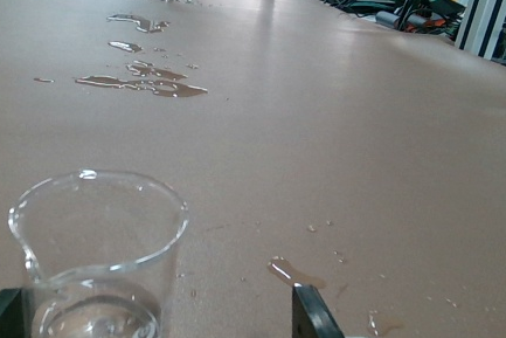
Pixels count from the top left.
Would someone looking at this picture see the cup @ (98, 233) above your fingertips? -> Yes.
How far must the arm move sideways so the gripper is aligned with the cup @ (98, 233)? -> It comes to 21 millimeters left.
